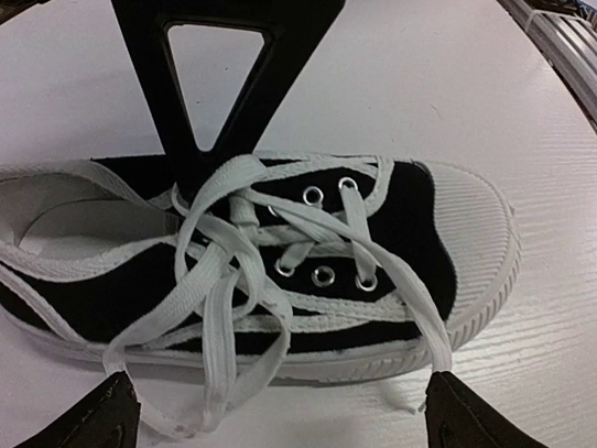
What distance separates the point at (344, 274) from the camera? 5.4 inches
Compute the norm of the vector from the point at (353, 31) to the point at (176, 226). 9.6 inches
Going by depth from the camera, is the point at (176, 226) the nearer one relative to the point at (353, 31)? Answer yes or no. Yes
